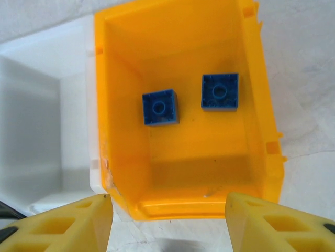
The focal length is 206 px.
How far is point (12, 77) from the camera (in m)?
0.21
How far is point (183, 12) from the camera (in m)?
0.17
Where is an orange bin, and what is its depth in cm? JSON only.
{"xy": [183, 152], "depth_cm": 21.3}
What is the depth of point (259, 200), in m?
0.08
